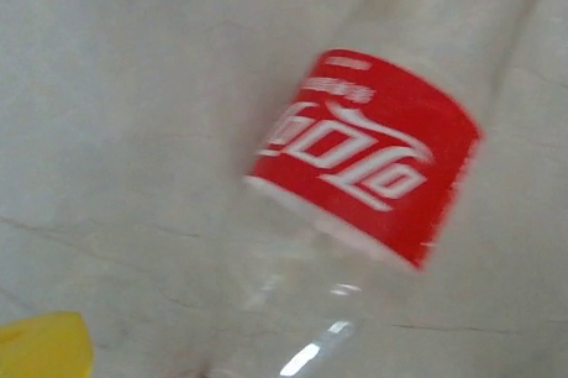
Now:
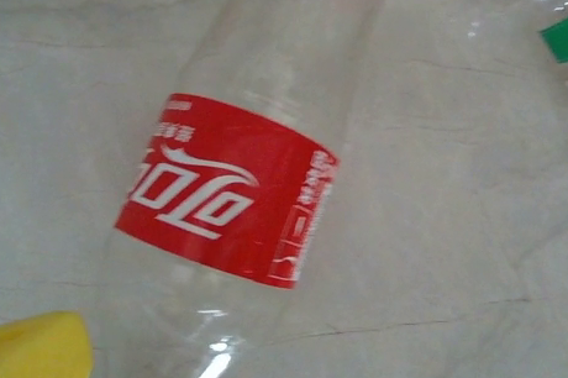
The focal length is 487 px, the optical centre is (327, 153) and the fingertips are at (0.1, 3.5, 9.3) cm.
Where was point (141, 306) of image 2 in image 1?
[271, 268]
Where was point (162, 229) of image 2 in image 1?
[324, 190]
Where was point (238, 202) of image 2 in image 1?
[411, 177]
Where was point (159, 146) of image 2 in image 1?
[324, 102]
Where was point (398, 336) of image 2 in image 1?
[462, 339]
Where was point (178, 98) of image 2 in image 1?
[349, 55]
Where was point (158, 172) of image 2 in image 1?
[325, 129]
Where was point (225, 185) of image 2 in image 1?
[401, 157]
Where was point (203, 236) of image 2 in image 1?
[370, 206]
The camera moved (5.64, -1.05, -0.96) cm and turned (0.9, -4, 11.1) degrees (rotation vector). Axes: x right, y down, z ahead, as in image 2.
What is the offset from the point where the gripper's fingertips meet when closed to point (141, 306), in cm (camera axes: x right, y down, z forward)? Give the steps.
Match in image 1: (271, 268)
Lens distortion: small
Corrected for the turn = (271, 268) rotated by (-0.9, 4, -11.1) degrees = (329, 281)
Shift in x = 329 − 141 = 188 px
Pixels from centre = 329 − 327 = 2 px
Depth = (focal length × move right − pixels from centre × move ahead) / shift = (487 × 5.64 − 2 × (-0.96)) / 188 = (2746.68 − (-1.92)) / 188 = 2748.6 / 188 = 14.6 cm
Right of the camera = (x − centre x) × depth / focal length = (141 − 327) × 14.6 / 487 = -5.6 cm
Down from the camera = (y − centre y) × depth / focal length = (306 − 153) × 14.6 / 487 = 4.6 cm
Offset = (right, down, depth) − fingertips = (-5.6, 4.6, 14.6) − (0.1, 3.5, 9.3) = (-5.7, 1.1, 5.3) cm
If I closed now, would that point be between the fingertips? no
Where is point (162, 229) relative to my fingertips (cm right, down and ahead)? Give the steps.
Match in image 1: (324, 190)
Lens distortion: small
Corrected for the turn = (324, 190) rotated by (-0.9, 4, -11.1) degrees = (366, 194)
Shift in x = 366 − 162 = 204 px
Pixels from centre = 366 − 327 = 39 px
Depth = (focal length × move right − pixels from centre × move ahead) / shift = (487 × 5.64 − 39 × (-0.96)) / 204 = (2746.68 − (-37.44)) / 204 = 2784.12 / 204 = 13.6 cm
Right of the camera = (x − centre x) × depth / focal length = (162 − 327) × 13.6 / 487 = -4.6 cm
Down from the camera = (y − centre y) × depth / focal length = (229 − 153) × 13.6 / 487 = 2.1 cm
Offset = (right, down, depth) − fingertips = (-4.6, 2.1, 13.6) − (0.1, 3.5, 9.3) = (-4.7, -1.4, 4.3) cm
If I closed now, would that point be between the fingertips? no
